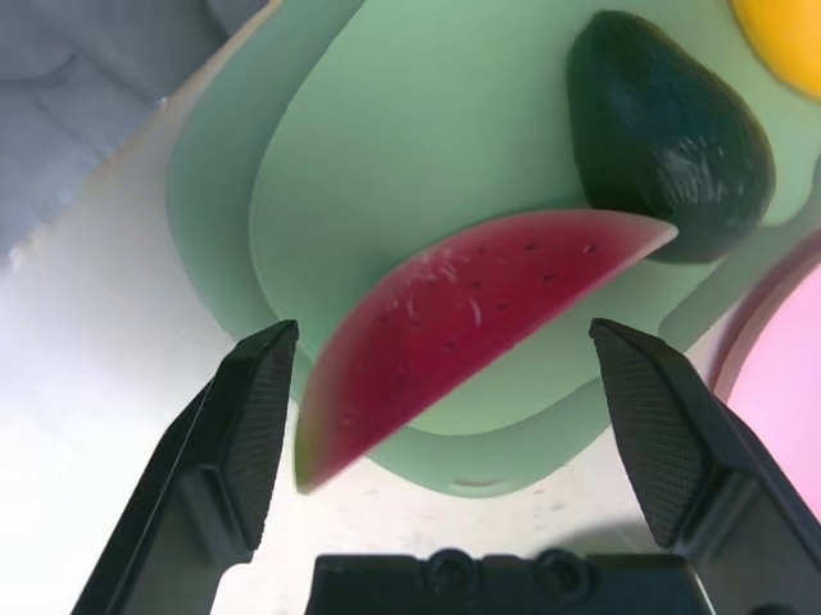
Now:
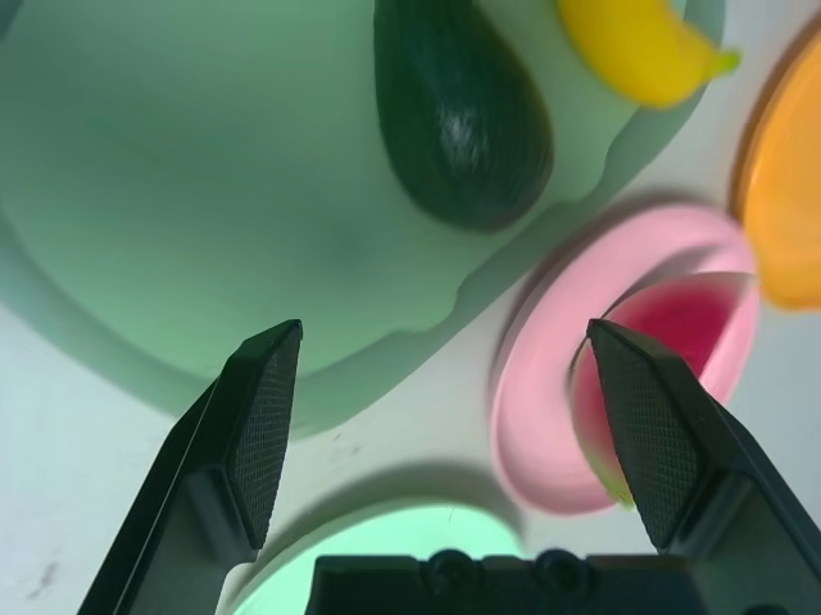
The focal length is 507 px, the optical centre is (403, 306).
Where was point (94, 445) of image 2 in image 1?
[313, 498]
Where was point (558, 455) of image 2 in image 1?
hidden
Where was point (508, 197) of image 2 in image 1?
[732, 223]
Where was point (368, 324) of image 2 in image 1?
[568, 371]
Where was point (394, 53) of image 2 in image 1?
[594, 97]
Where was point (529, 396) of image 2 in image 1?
hidden
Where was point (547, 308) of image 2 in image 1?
[767, 343]
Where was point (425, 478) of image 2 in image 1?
[634, 541]
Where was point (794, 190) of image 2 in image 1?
out of view
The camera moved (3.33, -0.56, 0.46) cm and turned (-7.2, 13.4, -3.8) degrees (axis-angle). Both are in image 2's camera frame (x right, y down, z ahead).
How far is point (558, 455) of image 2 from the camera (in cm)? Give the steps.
In image 1: hidden, so can't triangulate
Estimated depth ≈ 29.9 cm
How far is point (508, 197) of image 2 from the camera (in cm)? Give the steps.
In image 1: (732, 223)
Lens distortion: small
Without the rotation = (732, 223) rotated by (7.2, -13.4, 3.8) degrees = (595, 186)
Disparity in x = 595 - 508 = 87 px
Pixels from centre = 595 - 403 = 192 px
Depth = (focal length * move right - pixels from centre * move ahead) / disparity = (507 * 3.33 - 192 * 0.46) / 87 = (1688.31 - 88.32) / 87 = 1599.99 / 87 = 18.4 cm
